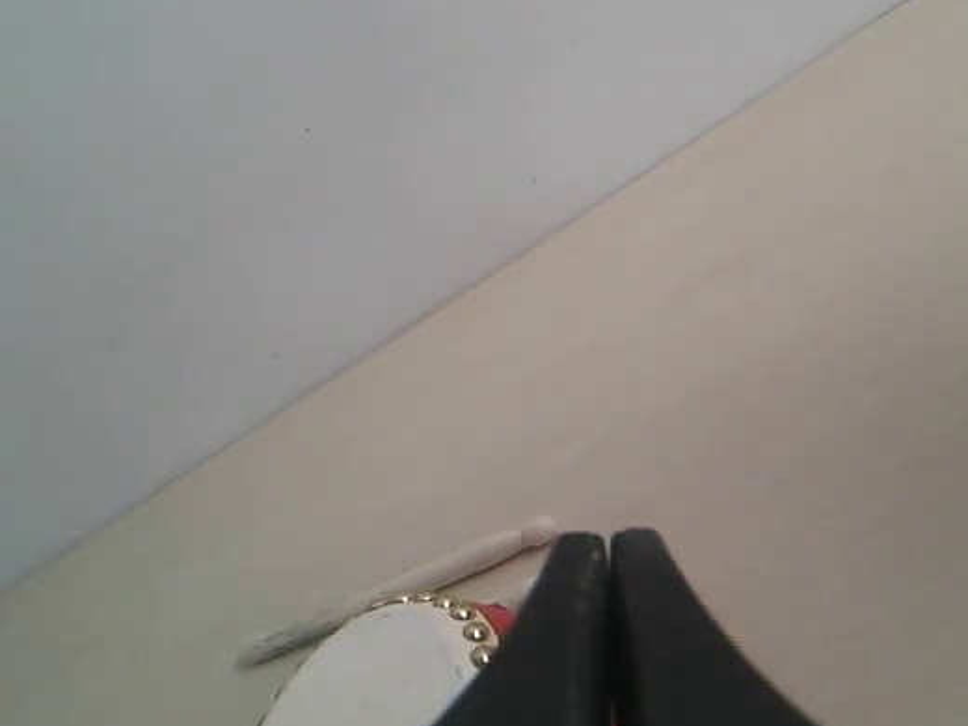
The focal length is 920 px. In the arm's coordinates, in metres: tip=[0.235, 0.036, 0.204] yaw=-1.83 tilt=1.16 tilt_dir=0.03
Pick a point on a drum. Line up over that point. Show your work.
Drum: at (363, 699)
Spot straight below the gripper: below the picture
Offset right in the picture ≈ -0.172 m
Offset up in the picture ≈ 0.063 m
Picture right, in the arm's axes = (cos(yaw), sin(yaw)) = (cos(-1.83), sin(-1.83)) = (-0.256, -0.967)
Picture up, in the arm's axes = (-sin(yaw), cos(yaw)) = (0.967, -0.256)
Move = offset right × picture right + offset up × picture up = -0.172 × (-0.256, -0.967) + 0.063 × (0.967, -0.256) = (0.105, 0.150) m
New position = tip + move = (0.235, 0.036) + (0.105, 0.150) = (0.340, 0.186) m
Distance to move = √(0.105² + 0.150²) = 0.183 m
Lined up before the move (within 0.02 m)? 0.183 ≥ 0.02, so no
